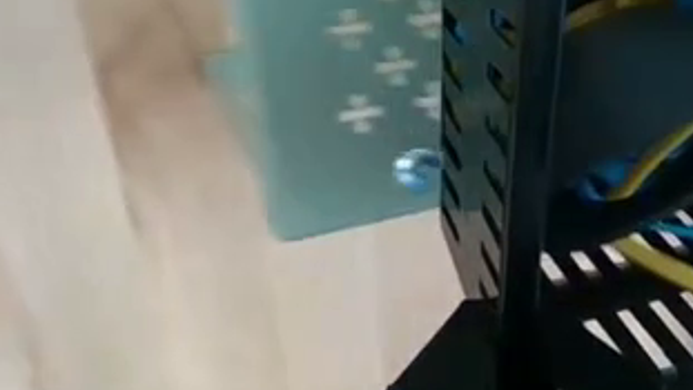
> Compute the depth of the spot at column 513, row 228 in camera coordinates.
3.4 inches, roughly.
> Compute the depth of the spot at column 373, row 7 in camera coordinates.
5.3 inches, roughly.
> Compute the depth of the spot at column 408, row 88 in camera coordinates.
5.6 inches, roughly.
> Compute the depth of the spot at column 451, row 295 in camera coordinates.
13.6 inches, roughly.
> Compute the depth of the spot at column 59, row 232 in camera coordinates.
11.3 inches, roughly.
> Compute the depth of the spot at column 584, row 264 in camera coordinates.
5.4 inches, roughly.
